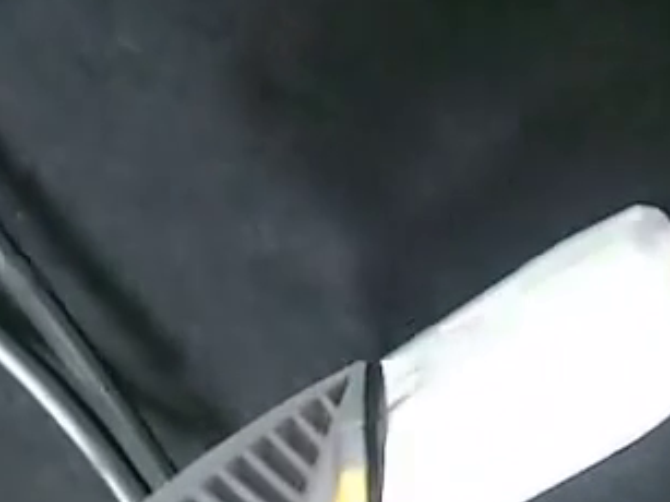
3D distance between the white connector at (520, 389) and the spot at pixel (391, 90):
4.2 centimeters
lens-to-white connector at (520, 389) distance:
12.3 centimeters
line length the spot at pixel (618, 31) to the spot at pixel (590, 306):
3.5 centimeters
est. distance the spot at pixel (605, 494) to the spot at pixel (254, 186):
7.3 centimeters
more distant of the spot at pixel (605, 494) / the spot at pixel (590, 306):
The spot at pixel (605, 494)
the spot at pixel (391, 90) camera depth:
12.9 centimeters
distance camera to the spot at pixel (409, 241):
13.7 centimeters
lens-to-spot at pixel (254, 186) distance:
13.7 centimeters
